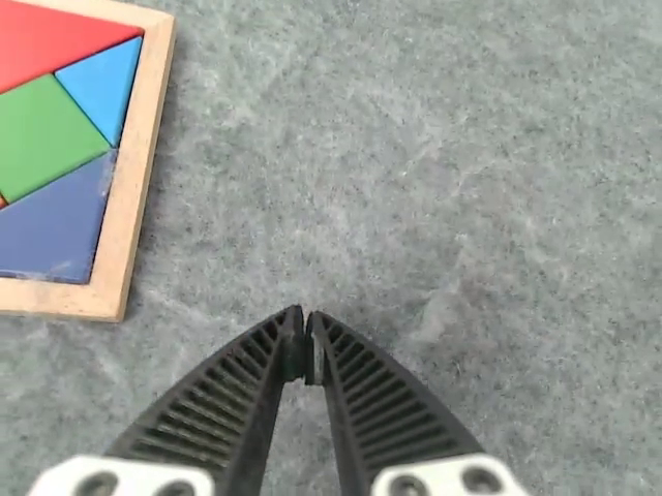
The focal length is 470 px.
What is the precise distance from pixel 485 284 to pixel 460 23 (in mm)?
127

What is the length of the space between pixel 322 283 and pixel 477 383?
6.6 cm

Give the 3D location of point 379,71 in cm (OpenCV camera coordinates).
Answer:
(2.3, -7.4, 20.3)

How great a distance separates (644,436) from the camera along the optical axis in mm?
177

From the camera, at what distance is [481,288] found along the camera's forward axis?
181 mm

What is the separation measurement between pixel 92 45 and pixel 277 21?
0.242ft

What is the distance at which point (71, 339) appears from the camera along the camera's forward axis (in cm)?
14.4

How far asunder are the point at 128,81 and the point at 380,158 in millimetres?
98

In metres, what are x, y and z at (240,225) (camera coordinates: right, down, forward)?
(-0.030, -0.006, 0.168)

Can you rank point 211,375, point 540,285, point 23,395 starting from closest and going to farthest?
point 211,375 < point 23,395 < point 540,285

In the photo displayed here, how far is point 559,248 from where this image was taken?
195 millimetres

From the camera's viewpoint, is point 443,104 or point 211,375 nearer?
point 211,375

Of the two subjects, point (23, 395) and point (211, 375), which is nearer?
point (211, 375)

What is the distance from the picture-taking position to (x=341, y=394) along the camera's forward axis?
0.095m

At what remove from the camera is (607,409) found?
0.177 m

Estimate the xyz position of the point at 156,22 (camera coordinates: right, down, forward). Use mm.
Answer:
(-63, -82, 176)

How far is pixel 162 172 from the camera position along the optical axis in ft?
0.550

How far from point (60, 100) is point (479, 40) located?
0.180m

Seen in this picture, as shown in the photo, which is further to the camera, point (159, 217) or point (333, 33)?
point (333, 33)

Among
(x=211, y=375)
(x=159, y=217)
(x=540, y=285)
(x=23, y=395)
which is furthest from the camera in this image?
(x=540, y=285)

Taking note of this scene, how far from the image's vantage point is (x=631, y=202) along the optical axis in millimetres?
212

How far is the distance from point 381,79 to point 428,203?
0.194 feet

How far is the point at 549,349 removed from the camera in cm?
17.9
